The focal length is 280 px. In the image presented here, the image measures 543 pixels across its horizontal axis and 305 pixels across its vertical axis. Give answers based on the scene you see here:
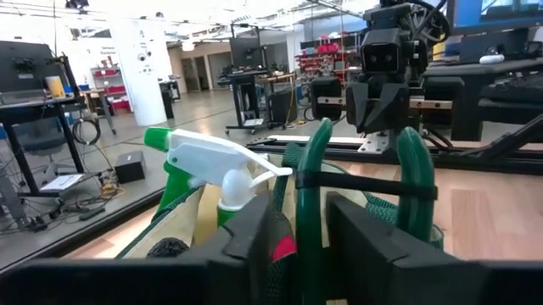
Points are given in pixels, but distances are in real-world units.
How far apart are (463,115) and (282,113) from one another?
4075 millimetres

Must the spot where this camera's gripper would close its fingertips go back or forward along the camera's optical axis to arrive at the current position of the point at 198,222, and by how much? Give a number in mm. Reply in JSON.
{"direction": "forward", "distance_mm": 66}

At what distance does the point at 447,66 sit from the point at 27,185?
3852 millimetres

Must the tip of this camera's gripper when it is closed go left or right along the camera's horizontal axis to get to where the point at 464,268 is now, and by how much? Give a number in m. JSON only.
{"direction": "right", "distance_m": 0.017}

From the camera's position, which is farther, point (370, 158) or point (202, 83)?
point (202, 83)

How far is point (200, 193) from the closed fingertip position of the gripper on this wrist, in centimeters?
9.4

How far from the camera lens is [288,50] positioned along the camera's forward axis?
18.379 ft

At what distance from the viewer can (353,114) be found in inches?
14.21

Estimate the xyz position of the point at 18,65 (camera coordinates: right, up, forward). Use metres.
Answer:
(-2.099, 0.733, 2.235)

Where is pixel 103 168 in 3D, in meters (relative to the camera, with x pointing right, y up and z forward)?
(-2.168, -0.170, 3.461)

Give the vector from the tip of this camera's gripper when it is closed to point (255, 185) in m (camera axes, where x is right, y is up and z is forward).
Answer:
(-0.022, -0.001, 0.066)

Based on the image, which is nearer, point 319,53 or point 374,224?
point 374,224

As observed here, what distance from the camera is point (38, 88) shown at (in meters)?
2.370

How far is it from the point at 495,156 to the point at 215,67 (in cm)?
628.1

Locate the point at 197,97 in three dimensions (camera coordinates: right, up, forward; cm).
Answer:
(-178.5, 134.8, 639.2)

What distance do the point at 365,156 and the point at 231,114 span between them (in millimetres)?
5351

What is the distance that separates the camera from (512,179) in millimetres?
441

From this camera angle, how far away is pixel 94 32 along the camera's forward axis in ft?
16.904

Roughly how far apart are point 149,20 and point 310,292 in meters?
6.460

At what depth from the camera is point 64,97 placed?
8.144 feet

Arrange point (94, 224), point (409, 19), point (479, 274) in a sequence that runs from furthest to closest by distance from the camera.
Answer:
point (94, 224) > point (409, 19) > point (479, 274)

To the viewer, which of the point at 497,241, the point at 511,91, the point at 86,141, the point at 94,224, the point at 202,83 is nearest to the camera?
the point at 497,241

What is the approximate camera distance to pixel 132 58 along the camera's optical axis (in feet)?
17.313

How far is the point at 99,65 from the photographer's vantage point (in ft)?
17.744

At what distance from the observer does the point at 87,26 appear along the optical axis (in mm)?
5041

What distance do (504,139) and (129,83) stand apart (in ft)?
19.766

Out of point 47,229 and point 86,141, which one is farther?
point 86,141
